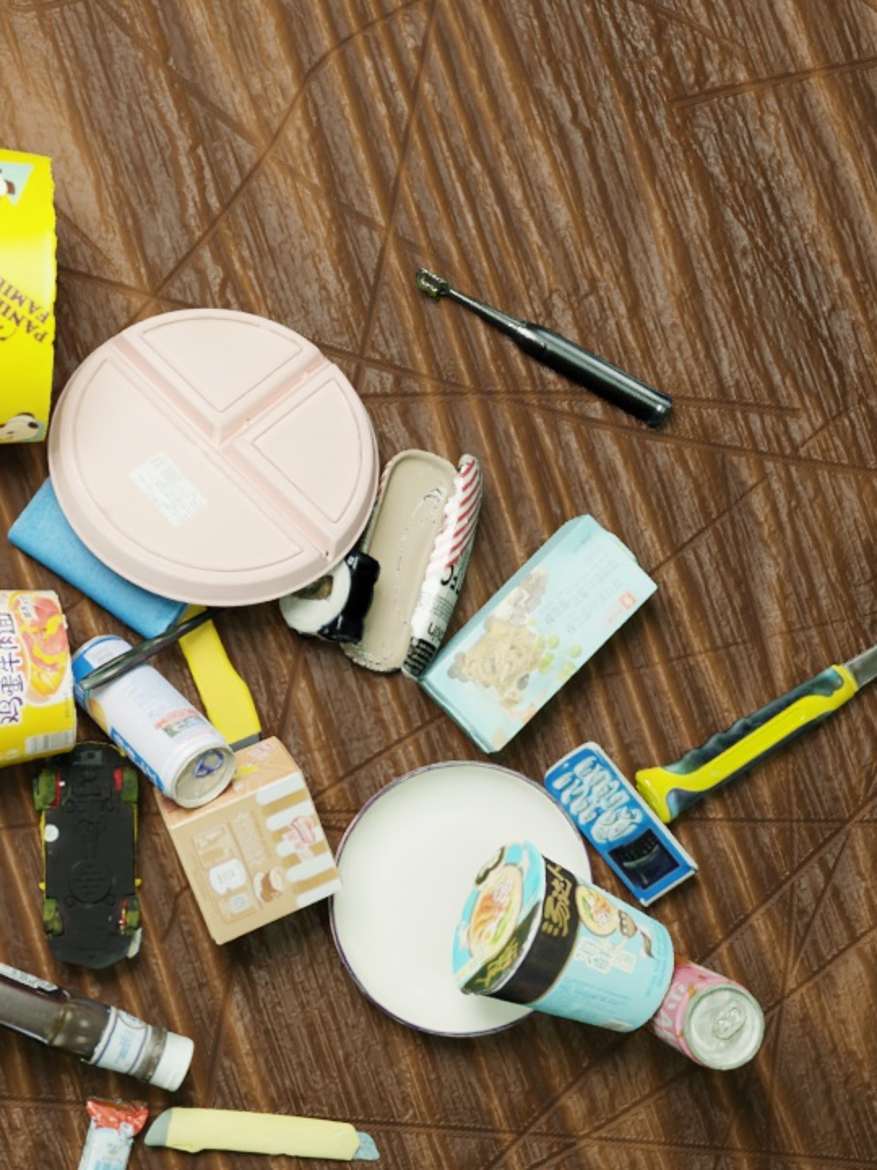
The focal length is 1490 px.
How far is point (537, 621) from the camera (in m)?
1.048
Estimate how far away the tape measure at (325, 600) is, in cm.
104.4
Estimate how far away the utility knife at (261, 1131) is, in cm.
104.2
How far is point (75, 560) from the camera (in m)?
1.015
